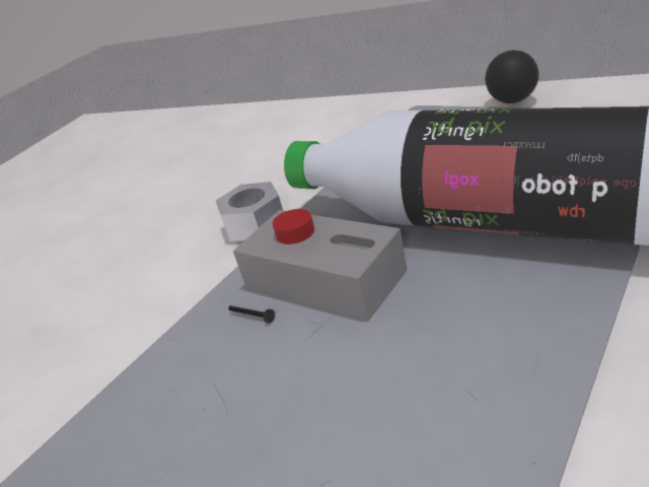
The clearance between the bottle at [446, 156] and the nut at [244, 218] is 0.009 m.
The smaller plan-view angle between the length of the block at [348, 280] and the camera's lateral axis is 33 degrees.
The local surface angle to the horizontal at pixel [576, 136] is 29 degrees.
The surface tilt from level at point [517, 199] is 84 degrees.
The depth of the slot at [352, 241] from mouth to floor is 0.005 m.
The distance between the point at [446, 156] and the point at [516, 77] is 0.182 m.
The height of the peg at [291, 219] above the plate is 0.009 m.
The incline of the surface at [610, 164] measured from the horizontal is 54 degrees.
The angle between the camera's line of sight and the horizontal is 32 degrees.
